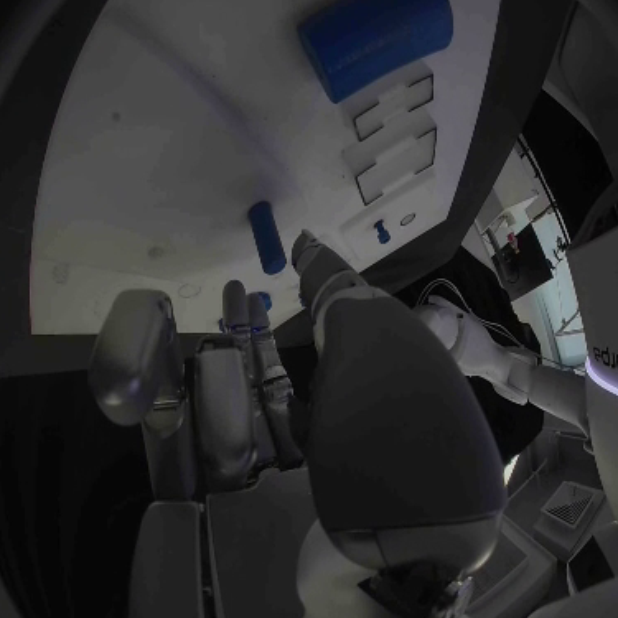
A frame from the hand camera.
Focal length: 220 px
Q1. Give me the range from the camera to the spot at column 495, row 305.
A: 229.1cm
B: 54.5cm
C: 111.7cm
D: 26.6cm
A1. C

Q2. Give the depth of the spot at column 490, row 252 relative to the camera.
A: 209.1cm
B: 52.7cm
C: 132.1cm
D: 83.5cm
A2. C

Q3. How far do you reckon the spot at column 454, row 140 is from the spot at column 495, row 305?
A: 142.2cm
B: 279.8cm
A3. A

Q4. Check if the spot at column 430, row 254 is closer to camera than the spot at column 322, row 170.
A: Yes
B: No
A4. B

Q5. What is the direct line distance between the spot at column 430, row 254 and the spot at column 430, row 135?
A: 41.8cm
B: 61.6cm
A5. A

